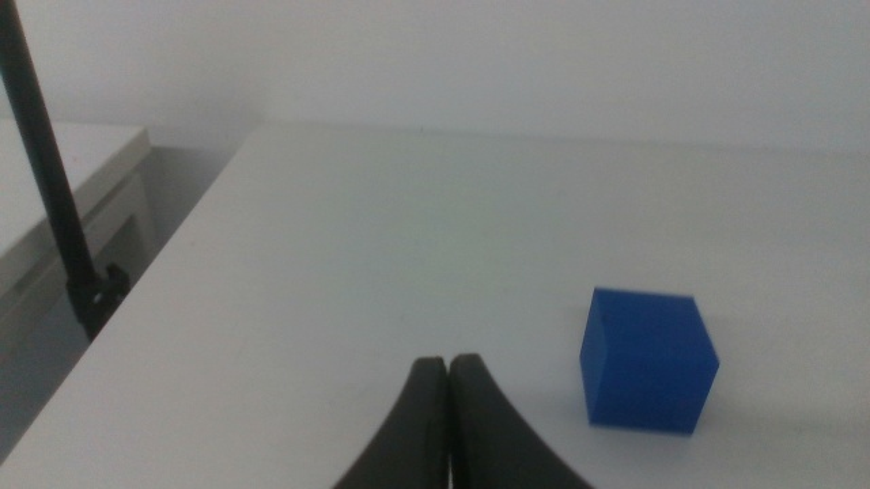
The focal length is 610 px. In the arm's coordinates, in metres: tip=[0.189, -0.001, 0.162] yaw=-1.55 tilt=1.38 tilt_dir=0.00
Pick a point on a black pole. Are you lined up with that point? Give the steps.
Black pole: pixel (49, 162)
Spot straight below the gripper: below the picture
Error right in the picture ≈ -0.242 m
Error up in the picture ≈ 0.280 m
Picture right, in the arm's axes = (cos(yaw), sin(yaw)) = (cos(-1.55), sin(-1.55)) = (0.021, -1.000)
Picture up, in the arm's axes = (-sin(yaw), cos(yaw)) = (1.000, 0.021)
Move = error right × picture right + error up × picture up = -0.242 × (0.021, -1.000) + 0.280 × (1.000, 0.021) = (0.275, 0.248) m
Goal = tip + move = (0.189, -0.001) + (0.275, 0.248) = (0.464, 0.247) m
Distance to move = √(0.275² + 0.248²) = 0.370 m
Lined up (within 0.02 m)? 0.370 ≥ 0.02, so no
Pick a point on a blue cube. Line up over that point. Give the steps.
Blue cube: pixel (647, 360)
Spot straight below the gripper: below the picture
Error right in the picture ≈ 0.100 m
Error up in the picture ≈ 0.124 m
Picture right, in the arm's axes = (cos(yaw), sin(yaw)) = (cos(-1.55), sin(-1.55)) = (0.021, -1.000)
Picture up, in the arm's axes = (-sin(yaw), cos(yaw)) = (1.000, 0.021)
Move = error right × picture right + error up × picture up = 0.100 × (0.021, -1.000) + 0.124 × (1.000, 0.021) = (0.126, -0.097) m
Goal = tip + move = (0.189, -0.001) + (0.126, -0.097) = (0.315, -0.098) m
Distance to move = √(0.126² + (-0.097)²) = 0.159 m
Lined up before the move (within 0.02 m)? 0.159 ≥ 0.02, so no
